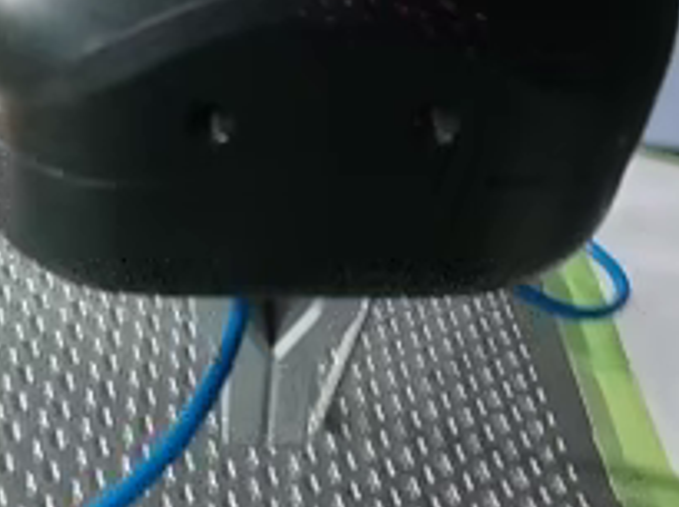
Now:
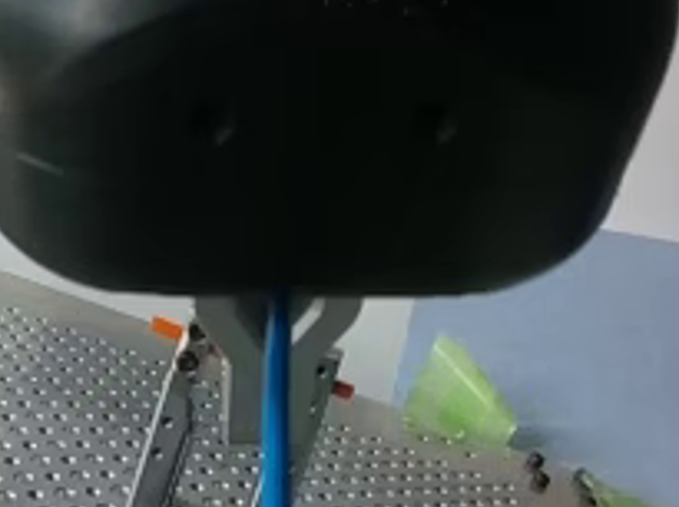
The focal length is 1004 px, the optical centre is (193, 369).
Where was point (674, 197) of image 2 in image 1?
out of view
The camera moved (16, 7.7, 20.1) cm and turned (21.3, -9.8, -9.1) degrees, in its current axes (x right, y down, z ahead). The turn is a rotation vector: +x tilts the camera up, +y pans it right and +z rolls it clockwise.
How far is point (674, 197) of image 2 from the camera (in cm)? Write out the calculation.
Match in image 1: out of view, so can't triangulate
Estimated depth: about 118.9 cm
